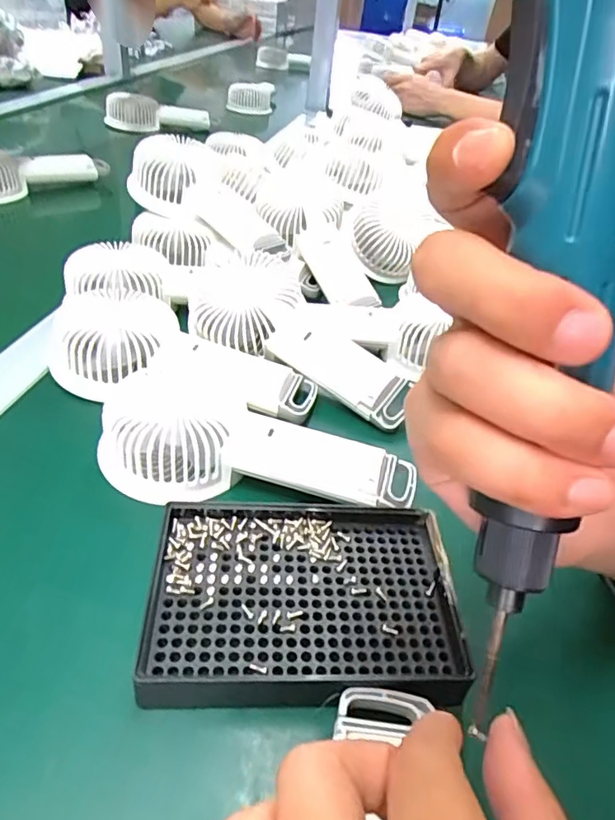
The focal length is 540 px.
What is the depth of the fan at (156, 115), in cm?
88.2
